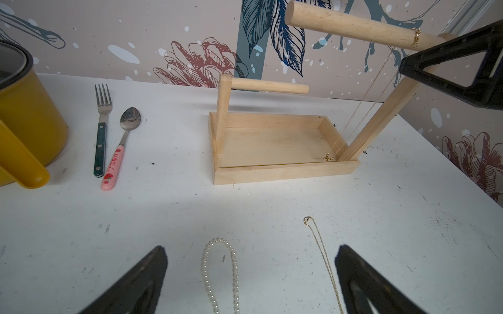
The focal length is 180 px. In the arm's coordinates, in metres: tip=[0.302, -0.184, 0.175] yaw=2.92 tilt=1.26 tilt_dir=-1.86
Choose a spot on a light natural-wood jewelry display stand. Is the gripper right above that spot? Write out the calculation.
Light natural-wood jewelry display stand: pixel (264, 146)
Spot straight below the gripper: (220, 301)
Error right in the image ≈ 0.065 m
Error up in the image ≈ 0.256 m
Image right, in the arm's axes = (cos(yaw), sin(yaw)) = (cos(2.92), sin(2.92)) = (-0.976, 0.220)
Image up, in the arm's axes = (-sin(yaw), cos(yaw)) = (-0.220, -0.976)
Move = error right × image right + error up × image up = 0.065 × (-0.976, 0.220) + 0.256 × (-0.220, -0.976) = (-0.120, -0.236) m
New position = tip + move = (0.302, -0.184) + (-0.120, -0.236) = (0.182, -0.420) m
Distance to move = √((-0.120)² + (-0.236)²) = 0.265 m
Lined up (within 0.02 m)? 0.265 ≥ 0.02, so no
